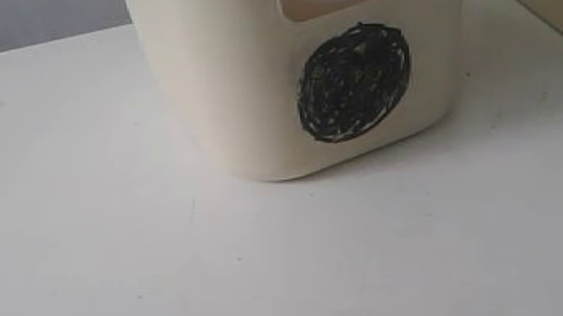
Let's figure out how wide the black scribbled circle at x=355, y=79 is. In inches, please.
~2.8 inches
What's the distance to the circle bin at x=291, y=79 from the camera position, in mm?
~415 millimeters
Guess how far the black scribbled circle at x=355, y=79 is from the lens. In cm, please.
~43.0 centimeters
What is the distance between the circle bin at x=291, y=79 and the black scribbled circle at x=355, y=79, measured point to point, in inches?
~1.5 inches
